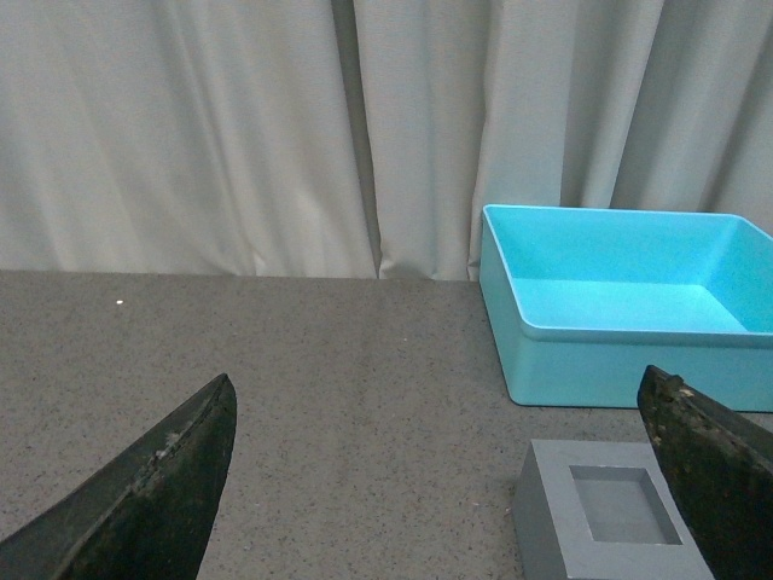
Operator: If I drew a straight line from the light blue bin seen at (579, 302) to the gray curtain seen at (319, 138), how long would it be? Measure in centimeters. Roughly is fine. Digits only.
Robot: 37
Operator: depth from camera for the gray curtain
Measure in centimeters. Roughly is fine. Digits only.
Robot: 53
